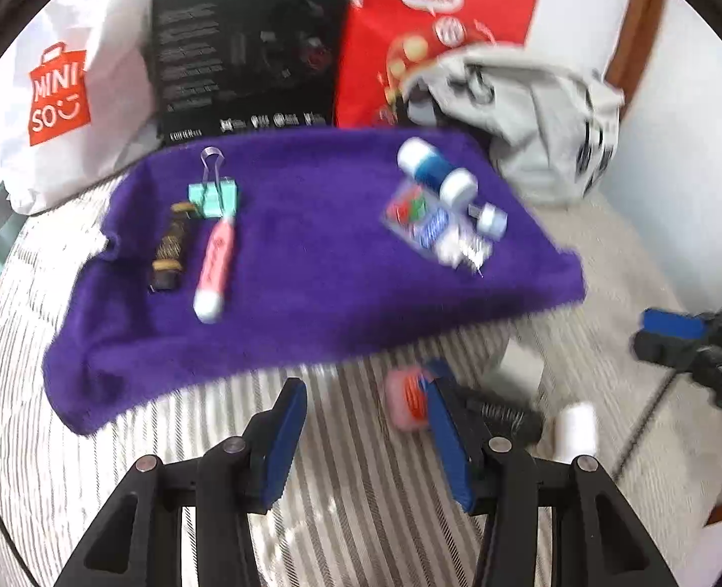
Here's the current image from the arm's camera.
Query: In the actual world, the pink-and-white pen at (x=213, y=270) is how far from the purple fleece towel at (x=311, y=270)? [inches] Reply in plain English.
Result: The estimated distance from the purple fleece towel at (x=311, y=270) to the pink-and-white pen at (x=213, y=270) is 2.5 inches.
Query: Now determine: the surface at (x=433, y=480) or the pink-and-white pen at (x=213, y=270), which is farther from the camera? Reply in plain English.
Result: Of the surface at (x=433, y=480) and the pink-and-white pen at (x=213, y=270), the more distant from the viewpoint is the pink-and-white pen at (x=213, y=270).
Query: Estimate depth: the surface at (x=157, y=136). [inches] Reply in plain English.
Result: The estimated depth of the surface at (x=157, y=136) from the camera is 10.8 inches.
